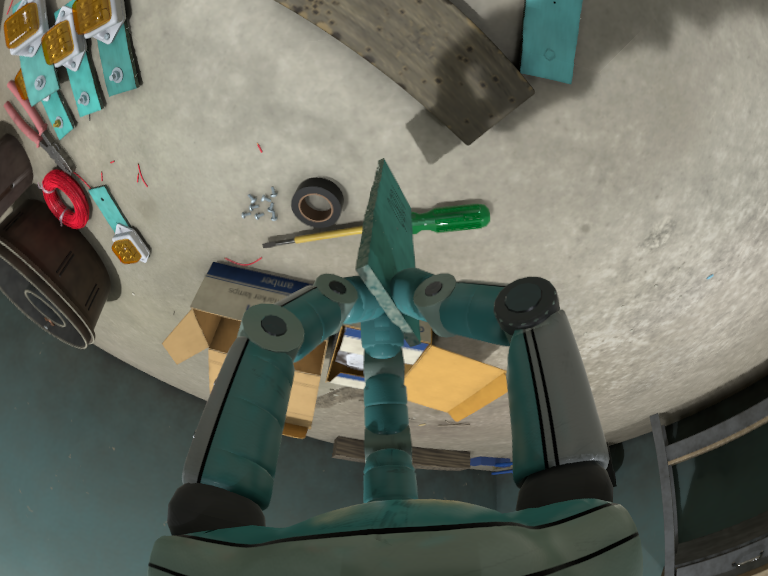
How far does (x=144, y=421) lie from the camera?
0.863 meters

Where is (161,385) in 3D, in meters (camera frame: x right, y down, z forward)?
(-0.848, 0.372, 0.972)

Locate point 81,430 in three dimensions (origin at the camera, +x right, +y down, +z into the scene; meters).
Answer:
(-1.054, 0.497, 0.672)

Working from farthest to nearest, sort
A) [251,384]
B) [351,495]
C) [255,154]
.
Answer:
[351,495], [255,154], [251,384]

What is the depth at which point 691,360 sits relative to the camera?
57.7 centimetres

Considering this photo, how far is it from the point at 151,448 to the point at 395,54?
4.269 feet

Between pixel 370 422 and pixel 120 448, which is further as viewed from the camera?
pixel 120 448

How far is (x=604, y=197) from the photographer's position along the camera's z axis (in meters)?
0.286

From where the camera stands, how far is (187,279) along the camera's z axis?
46.4cm

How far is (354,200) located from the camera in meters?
0.330

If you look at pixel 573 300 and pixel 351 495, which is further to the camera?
pixel 351 495

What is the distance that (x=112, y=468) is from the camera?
0.693 metres

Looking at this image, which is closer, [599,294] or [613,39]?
[613,39]

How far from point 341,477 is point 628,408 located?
4.066ft

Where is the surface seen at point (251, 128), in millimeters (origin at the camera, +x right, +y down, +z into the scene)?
(-129, -155, 266)

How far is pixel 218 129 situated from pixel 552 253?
40.7 centimetres

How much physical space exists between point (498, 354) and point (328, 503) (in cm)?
112.6

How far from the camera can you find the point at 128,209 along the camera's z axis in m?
0.348

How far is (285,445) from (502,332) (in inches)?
54.00

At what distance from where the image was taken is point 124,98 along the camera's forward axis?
22.2cm

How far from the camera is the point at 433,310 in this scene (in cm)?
10.1

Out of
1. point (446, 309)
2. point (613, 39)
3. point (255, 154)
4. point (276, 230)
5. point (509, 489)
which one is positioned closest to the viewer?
point (446, 309)

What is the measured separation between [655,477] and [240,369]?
7.037 feet
